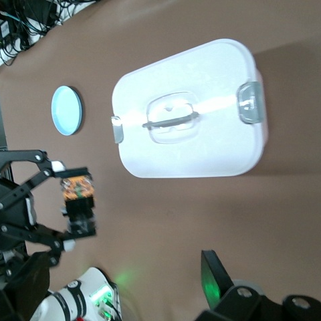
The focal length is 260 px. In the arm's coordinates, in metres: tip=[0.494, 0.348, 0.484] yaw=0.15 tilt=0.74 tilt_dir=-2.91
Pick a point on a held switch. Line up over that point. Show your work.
Held switch: at (78, 189)
Where the gripper would land: (295, 158)
Offset right in the image ≈ -0.126 m
Offset up in the image ≈ 0.009 m (as if seen from straight overhead; perspective puts the point's pixel below the landing spot)
Image right, in the arm's axes = (cos(yaw), sin(yaw)) = (cos(0.15), sin(0.15)) = (0.989, 0.149)
Image up, in the arm's axes = (-sin(yaw), cos(yaw)) = (-0.149, 0.989)
Move = offset right × image right + offset up × image up = -0.126 × (0.989, 0.149) + 0.009 × (-0.149, 0.989) = (-0.126, -0.010) m
Target = tip + move = (0.494, 0.348) + (-0.126, -0.010) = (0.368, 0.338) m
Length of the move = √((-0.126)² + (-0.010)²) = 0.126 m
Lined up before the move (within 0.02 m)? 0.126 ≥ 0.02, so no
